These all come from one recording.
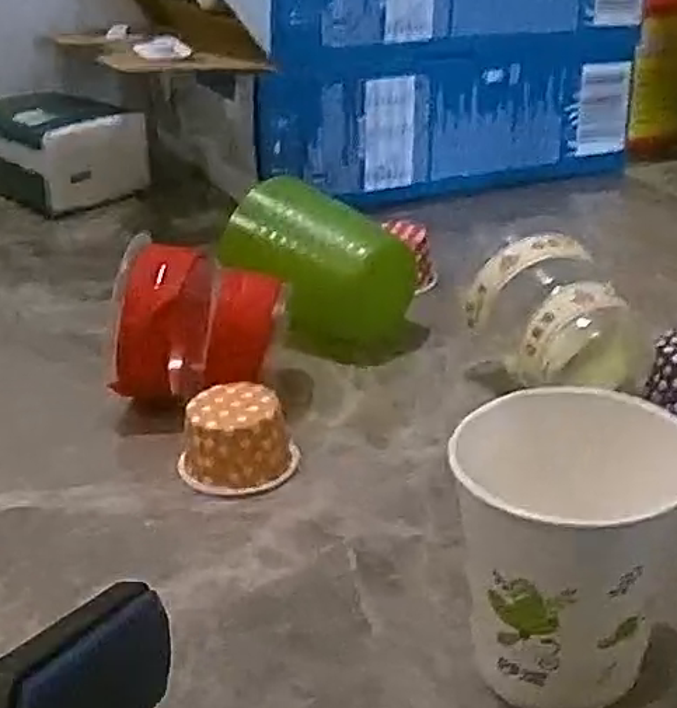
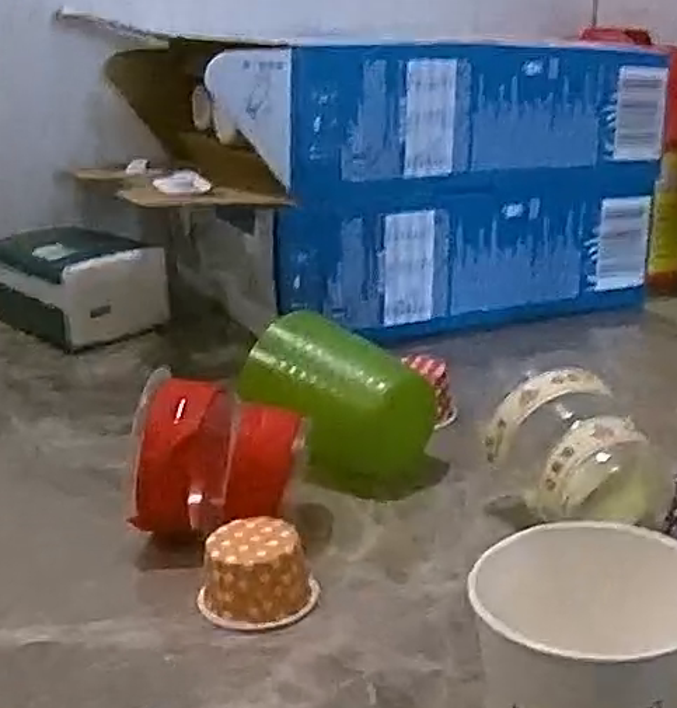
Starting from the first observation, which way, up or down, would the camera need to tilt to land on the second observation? up
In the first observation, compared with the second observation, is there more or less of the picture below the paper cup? more
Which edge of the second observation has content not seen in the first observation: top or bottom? top
